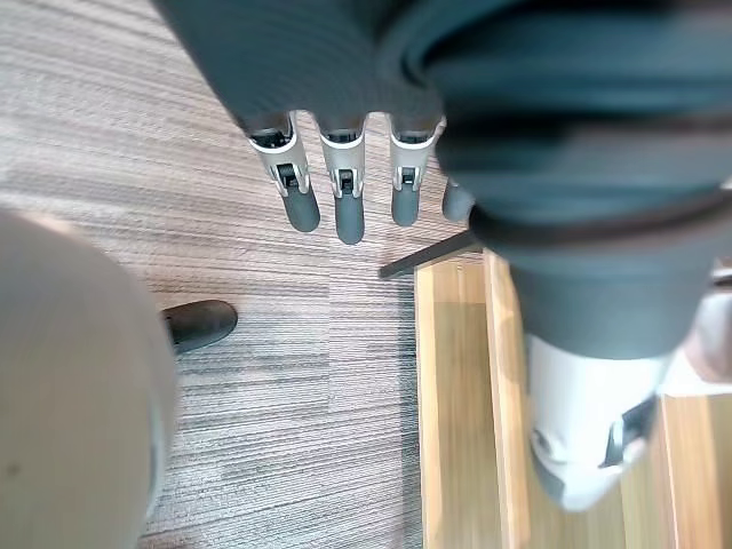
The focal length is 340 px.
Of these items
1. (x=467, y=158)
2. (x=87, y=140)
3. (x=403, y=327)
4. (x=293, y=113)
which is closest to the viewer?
(x=467, y=158)

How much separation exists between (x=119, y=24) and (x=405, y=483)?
87.1 centimetres

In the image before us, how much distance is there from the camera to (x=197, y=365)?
0.50 meters

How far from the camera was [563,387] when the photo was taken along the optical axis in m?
0.08

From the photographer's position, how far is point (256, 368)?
1.754ft

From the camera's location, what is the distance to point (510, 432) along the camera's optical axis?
38.8 centimetres

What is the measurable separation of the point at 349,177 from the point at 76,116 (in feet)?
1.83

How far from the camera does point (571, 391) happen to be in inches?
3.25

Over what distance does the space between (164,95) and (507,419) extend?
657 mm

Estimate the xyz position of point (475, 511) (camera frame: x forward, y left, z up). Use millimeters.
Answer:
(543, -157, -360)

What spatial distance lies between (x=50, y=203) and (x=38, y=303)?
0.46 m

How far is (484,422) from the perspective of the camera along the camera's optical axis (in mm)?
572

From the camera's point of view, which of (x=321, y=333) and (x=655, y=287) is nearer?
(x=655, y=287)

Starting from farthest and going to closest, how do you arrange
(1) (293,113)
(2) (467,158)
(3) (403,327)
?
(3) (403,327)
(1) (293,113)
(2) (467,158)

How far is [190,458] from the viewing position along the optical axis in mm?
482

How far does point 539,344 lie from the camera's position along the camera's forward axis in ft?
0.27

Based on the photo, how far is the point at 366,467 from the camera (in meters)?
0.59

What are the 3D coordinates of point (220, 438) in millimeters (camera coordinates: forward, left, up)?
(501, 227, -225)

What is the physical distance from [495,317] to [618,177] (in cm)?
39.4

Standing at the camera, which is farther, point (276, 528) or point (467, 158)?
point (276, 528)

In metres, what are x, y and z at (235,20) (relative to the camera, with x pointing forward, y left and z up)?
(0.052, 0.021, 0.040)

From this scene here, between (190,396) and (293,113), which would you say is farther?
(190,396)

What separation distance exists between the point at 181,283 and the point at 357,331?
290 mm
